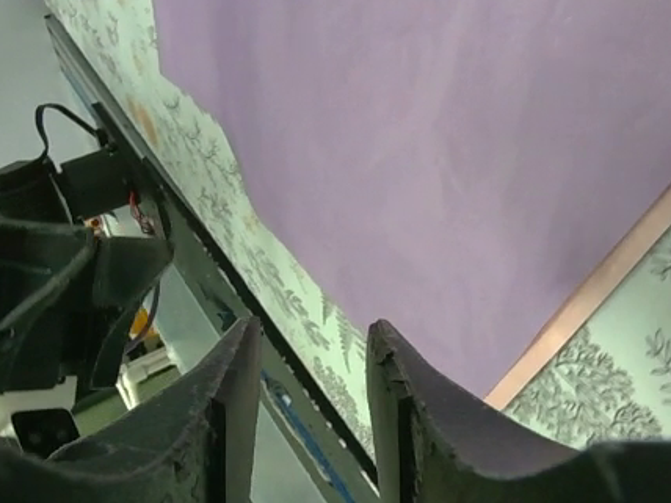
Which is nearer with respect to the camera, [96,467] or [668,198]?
[96,467]

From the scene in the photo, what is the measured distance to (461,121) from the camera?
164mm

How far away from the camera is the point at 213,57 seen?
1.001ft

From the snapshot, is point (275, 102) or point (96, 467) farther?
point (275, 102)

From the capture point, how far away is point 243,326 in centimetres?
13.5

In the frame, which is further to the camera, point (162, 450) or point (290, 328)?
point (290, 328)

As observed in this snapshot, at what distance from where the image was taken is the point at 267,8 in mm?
235

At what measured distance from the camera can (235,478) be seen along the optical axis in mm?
99

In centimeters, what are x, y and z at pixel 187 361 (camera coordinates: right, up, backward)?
(-22.0, -16.3, -90.2)

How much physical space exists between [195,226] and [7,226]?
181 mm

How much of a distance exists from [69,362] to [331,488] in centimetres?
19.7

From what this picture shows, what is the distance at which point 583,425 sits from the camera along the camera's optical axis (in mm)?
171

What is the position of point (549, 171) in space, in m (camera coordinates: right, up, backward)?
(0.050, 0.019, -0.144)

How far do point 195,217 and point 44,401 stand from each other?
0.179m

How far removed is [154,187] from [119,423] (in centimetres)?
50.5

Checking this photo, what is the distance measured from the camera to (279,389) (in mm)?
460

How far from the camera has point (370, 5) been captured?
178 mm

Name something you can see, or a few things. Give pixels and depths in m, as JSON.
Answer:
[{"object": "paper", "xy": [480, 86], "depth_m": 0.153}]
